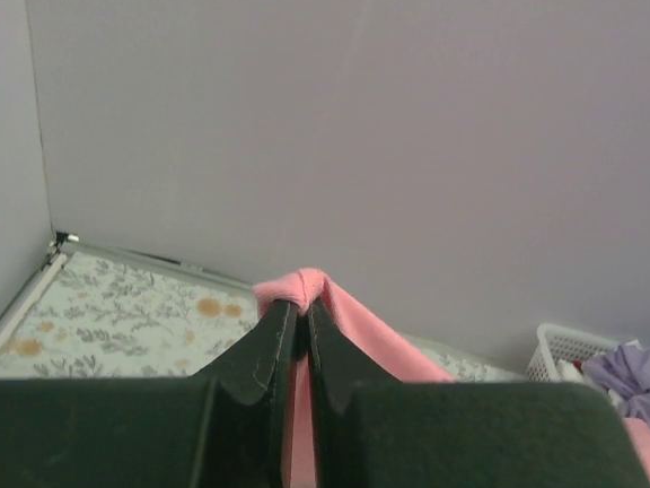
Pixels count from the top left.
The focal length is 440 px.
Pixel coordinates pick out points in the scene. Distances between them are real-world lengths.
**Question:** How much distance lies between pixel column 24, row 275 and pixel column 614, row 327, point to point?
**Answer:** Straight line: 100.6 cm.

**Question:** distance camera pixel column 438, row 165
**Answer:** Pixel column 438, row 165 sits about 62.7 cm away.

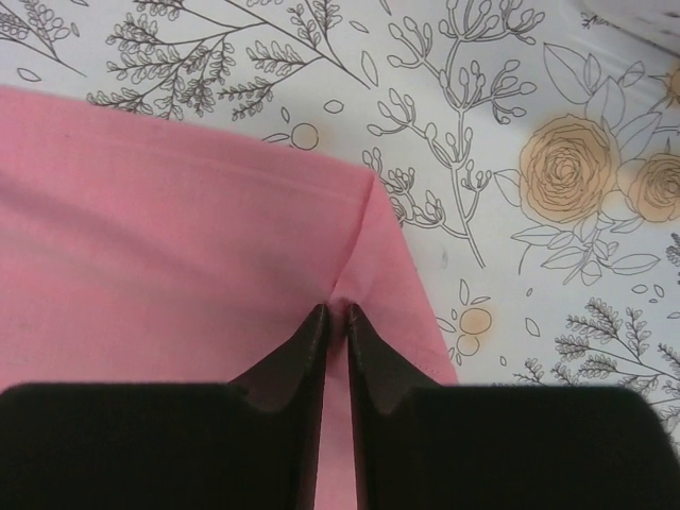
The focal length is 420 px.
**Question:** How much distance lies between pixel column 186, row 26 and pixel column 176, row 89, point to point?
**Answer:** Straight line: 1.9 cm.

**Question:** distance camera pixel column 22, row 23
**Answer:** Pixel column 22, row 23 sits about 12.4 cm away.

